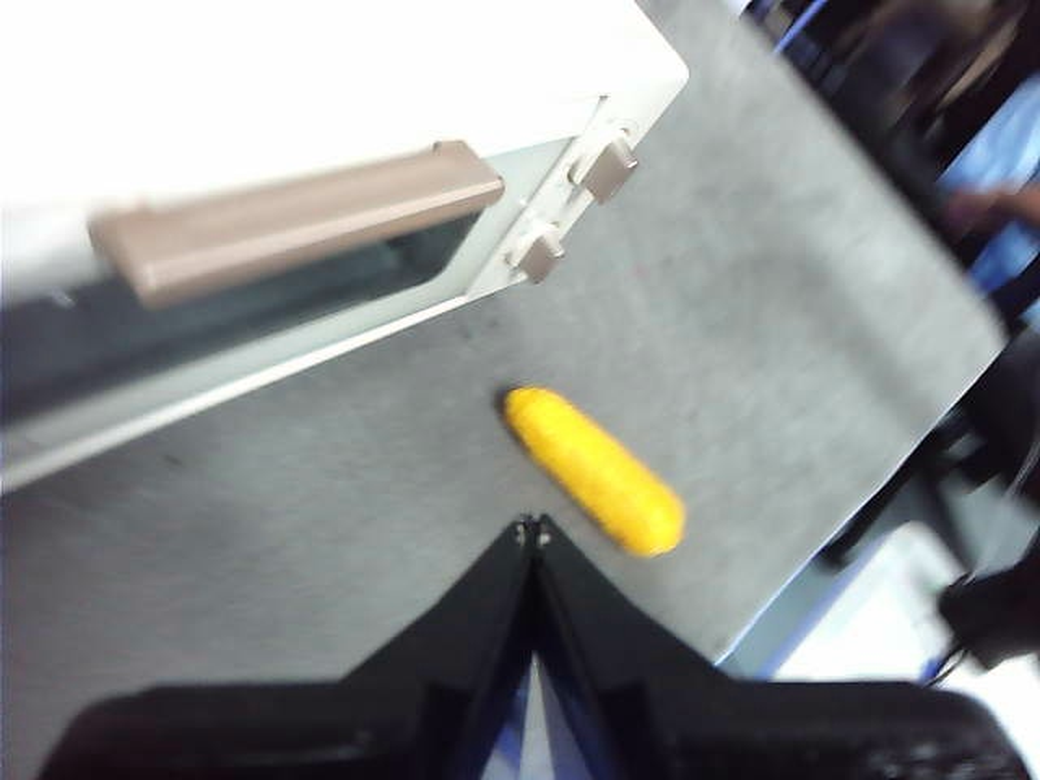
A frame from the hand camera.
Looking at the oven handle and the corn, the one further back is the corn.
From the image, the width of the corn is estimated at 1.8in.
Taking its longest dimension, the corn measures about 5.5in.
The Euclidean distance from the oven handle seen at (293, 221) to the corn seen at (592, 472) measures 10.5in.
